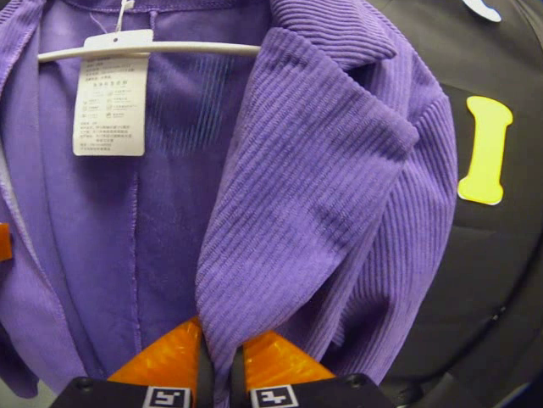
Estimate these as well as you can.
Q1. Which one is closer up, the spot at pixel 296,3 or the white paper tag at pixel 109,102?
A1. The spot at pixel 296,3

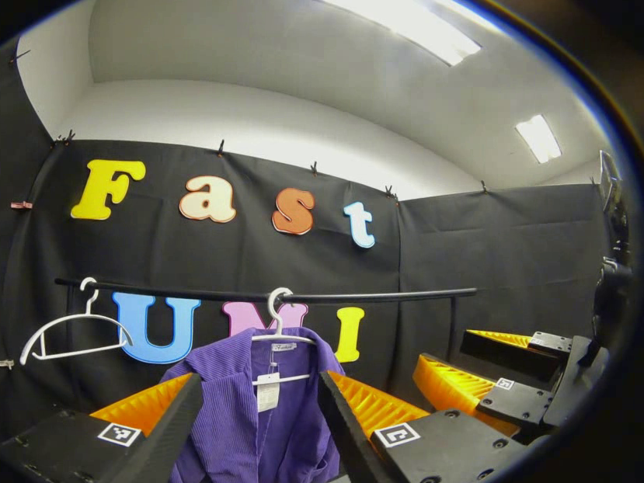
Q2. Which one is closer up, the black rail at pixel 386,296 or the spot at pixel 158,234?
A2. The black rail at pixel 386,296

